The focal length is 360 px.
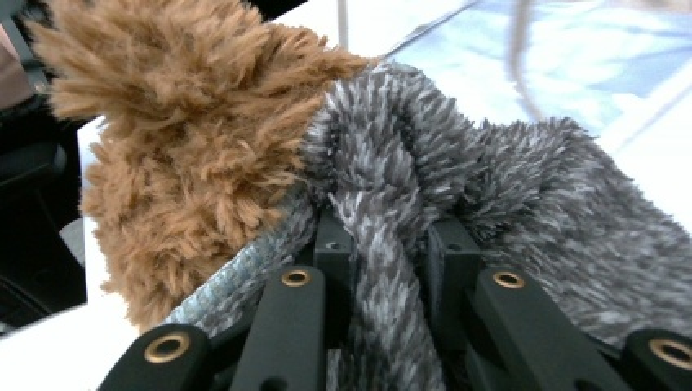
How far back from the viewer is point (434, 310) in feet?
0.255

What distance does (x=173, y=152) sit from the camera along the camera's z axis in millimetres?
94

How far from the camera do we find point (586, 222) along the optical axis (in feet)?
0.324

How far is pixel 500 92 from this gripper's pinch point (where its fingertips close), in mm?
230

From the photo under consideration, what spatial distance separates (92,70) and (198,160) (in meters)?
0.034

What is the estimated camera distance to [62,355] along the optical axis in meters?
0.243

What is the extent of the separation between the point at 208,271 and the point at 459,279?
6.3cm

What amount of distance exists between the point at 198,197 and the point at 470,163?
70 millimetres

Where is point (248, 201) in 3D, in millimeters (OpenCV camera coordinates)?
(-24, 1, 89)

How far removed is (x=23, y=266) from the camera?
446 mm

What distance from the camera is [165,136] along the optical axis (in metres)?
0.094

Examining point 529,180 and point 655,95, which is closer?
point 529,180

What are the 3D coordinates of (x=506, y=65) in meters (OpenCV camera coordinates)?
(0.141, -0.114, 0.309)

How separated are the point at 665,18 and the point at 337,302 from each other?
37.5 cm

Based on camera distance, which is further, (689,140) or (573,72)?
(573,72)

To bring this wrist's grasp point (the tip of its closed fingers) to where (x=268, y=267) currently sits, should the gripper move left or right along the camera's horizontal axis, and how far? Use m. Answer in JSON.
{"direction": "left", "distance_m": 0.028}

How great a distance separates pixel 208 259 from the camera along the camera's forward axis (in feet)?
0.302

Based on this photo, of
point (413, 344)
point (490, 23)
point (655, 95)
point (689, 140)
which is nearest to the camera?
point (413, 344)

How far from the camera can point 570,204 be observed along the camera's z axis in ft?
0.327

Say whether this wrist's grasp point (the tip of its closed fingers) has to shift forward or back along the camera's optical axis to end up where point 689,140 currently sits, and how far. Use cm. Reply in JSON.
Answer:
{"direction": "forward", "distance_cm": 9.4}

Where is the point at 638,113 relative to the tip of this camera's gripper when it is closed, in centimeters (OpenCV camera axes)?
(18.2, -6.0, 11.7)

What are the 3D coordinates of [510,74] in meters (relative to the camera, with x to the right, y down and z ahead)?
(0.140, -0.103, 0.301)

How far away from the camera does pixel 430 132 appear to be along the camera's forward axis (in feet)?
0.285

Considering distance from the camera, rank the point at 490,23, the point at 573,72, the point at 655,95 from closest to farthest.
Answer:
the point at 655,95 < the point at 573,72 < the point at 490,23

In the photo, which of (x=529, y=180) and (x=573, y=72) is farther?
(x=573, y=72)

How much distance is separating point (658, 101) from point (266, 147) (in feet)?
0.887

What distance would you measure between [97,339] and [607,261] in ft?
0.966
